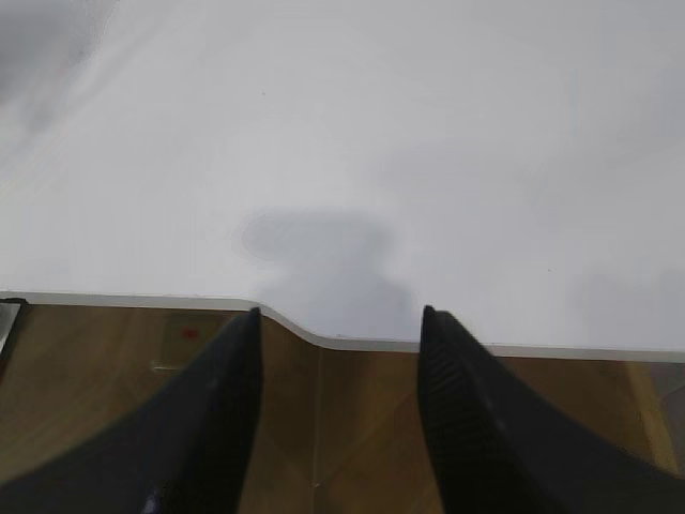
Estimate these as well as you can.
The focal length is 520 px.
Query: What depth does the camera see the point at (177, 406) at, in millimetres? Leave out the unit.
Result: 81
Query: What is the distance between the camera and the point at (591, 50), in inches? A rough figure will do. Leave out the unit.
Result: 19
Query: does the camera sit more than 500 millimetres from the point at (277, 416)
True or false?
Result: True
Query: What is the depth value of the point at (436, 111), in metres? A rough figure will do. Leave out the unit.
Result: 0.43
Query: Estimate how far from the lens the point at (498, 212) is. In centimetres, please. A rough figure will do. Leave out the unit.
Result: 38
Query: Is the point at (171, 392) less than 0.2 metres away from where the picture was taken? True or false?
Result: True
